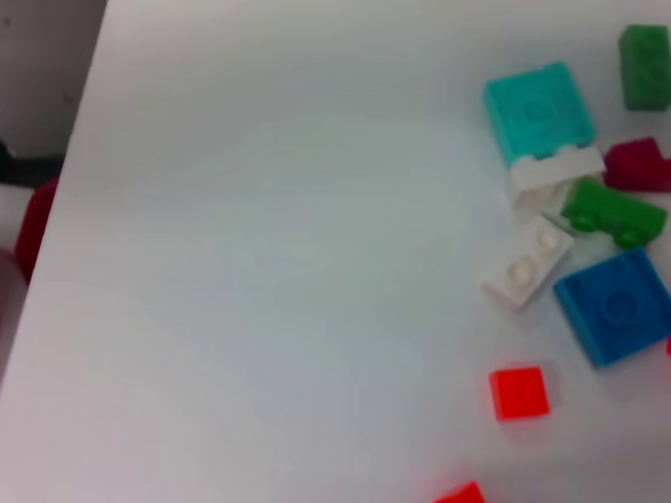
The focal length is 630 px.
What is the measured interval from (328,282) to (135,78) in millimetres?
117

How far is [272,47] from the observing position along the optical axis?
0.263 meters

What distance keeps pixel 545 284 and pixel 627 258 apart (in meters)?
0.028

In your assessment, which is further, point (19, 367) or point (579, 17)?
point (579, 17)

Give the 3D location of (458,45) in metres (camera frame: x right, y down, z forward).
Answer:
(0.048, -0.086, 0.261)

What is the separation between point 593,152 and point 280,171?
0.116 metres

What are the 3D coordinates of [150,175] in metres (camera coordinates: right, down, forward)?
(-0.074, -0.031, 0.247)

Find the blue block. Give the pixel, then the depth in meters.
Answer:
[615,306], 0.218 meters

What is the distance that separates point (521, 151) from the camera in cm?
23.4

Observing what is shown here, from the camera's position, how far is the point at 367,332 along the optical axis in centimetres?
22.7

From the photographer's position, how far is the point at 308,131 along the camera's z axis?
0.251 metres

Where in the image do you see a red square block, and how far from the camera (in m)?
(520, 392), 0.212 m

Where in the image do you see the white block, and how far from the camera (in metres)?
[527, 268], 0.222 metres

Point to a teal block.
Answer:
(538, 110)

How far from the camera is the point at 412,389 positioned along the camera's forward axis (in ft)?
0.727

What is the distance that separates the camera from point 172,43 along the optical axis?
265mm

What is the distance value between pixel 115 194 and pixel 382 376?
123 millimetres

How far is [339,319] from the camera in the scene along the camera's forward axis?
0.229 m

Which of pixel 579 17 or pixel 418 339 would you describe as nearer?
pixel 418 339

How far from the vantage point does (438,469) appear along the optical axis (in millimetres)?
214
